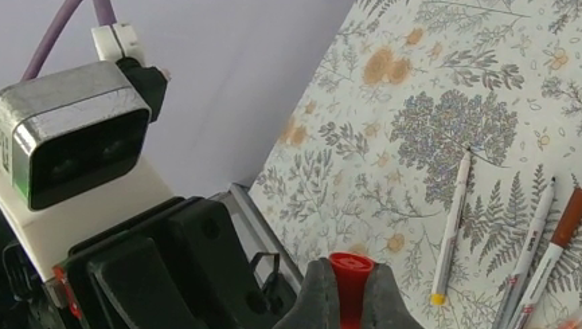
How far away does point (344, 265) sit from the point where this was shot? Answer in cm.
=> 13.5 centimeters.
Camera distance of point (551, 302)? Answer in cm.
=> 36.7 centimeters.
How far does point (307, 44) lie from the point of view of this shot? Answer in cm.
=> 77.7 centimeters.
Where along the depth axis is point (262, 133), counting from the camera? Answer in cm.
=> 80.8 centimeters.
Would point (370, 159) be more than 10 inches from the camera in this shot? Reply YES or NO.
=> YES.
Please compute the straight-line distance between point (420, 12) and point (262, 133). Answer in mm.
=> 291 millimeters.
